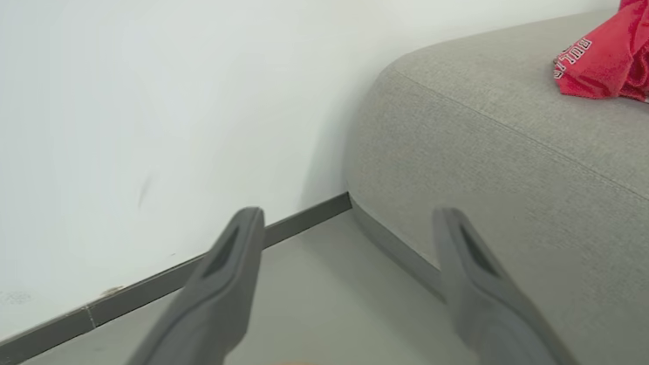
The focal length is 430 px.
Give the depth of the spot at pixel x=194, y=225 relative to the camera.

62.7 cm

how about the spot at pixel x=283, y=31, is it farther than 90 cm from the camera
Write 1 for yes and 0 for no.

0

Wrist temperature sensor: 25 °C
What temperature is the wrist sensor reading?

The wrist sensor reads 25 °C.

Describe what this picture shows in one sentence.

A gripper's two grey fingers point toward a room corner with a white wall, a grey floor and a grey upholstered piece of furniture that has a red cloth with lettering on it.

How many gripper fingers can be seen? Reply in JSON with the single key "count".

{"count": 2}

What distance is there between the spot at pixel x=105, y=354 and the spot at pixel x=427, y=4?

67.4 cm

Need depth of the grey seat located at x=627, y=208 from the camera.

37.8 cm

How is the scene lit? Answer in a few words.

Bright, soft, even light

